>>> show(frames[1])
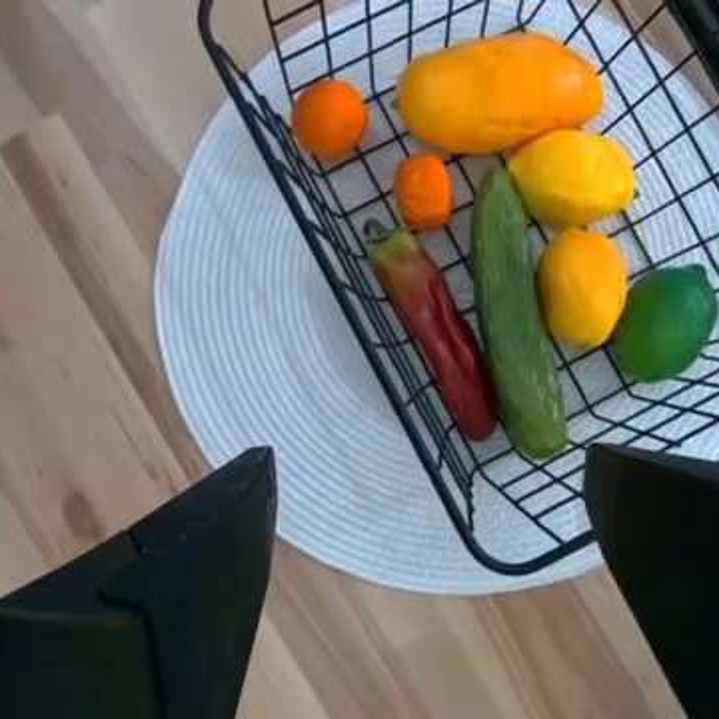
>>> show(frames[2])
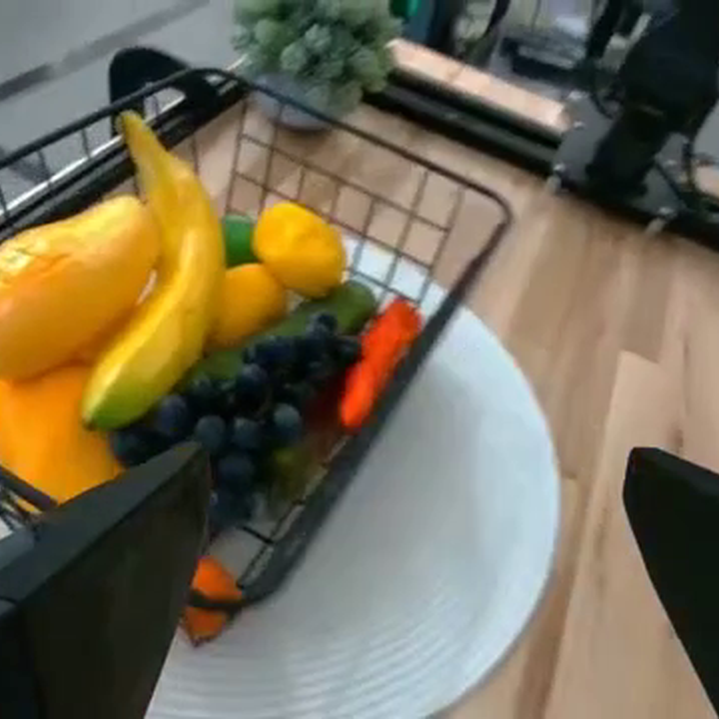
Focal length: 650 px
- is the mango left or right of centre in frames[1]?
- Right.
